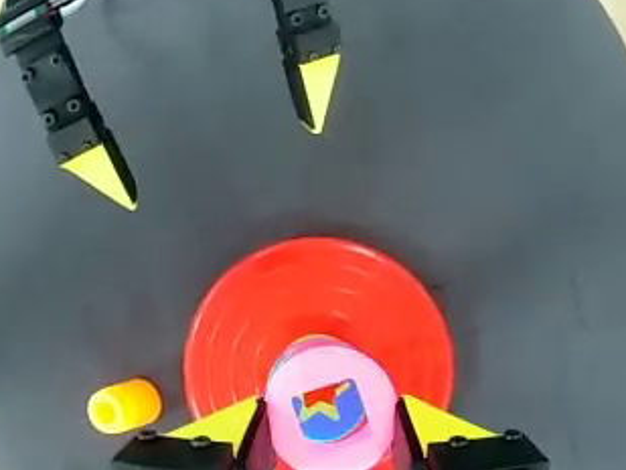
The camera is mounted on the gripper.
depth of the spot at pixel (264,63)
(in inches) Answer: I'd estimate 12.7 in.
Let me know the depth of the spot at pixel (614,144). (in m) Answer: 0.291 m from the camera.
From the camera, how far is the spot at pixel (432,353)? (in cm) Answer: Close to 24.4 cm.
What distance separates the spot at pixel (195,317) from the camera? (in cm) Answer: Maybe 28.0 cm.
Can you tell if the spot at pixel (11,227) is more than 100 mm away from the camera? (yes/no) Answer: yes
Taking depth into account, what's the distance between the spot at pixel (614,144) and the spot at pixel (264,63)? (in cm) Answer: My estimate is 30.0 cm.
